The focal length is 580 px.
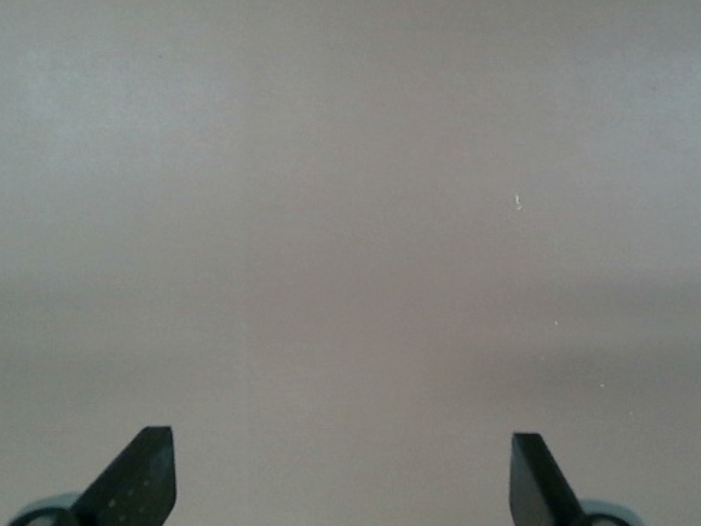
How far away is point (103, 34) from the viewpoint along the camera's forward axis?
1.748 feet

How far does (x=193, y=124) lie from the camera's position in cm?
54.0

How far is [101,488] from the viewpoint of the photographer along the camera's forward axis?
4.91 inches

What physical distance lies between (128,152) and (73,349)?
20.1 centimetres

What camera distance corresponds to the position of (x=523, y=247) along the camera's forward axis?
539 mm

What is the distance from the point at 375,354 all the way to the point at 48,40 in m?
0.424

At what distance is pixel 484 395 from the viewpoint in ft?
1.849

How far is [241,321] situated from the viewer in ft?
1.858

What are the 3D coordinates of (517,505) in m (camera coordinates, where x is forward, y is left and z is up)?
(0.138, -0.040, -0.058)

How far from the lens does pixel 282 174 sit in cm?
54.3

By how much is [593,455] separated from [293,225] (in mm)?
374

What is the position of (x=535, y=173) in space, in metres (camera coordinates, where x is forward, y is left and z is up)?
(0.528, -0.174, 0.085)

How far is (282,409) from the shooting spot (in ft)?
1.895

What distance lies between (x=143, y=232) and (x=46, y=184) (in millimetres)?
101

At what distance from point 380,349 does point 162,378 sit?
21.6 cm

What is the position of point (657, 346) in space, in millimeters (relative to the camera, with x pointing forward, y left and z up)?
(546, -300, -82)

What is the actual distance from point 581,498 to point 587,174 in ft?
1.063

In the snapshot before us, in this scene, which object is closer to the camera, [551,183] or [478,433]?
[551,183]

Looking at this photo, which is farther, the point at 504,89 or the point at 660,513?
the point at 660,513

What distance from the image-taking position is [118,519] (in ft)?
0.409

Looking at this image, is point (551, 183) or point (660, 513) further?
point (660, 513)
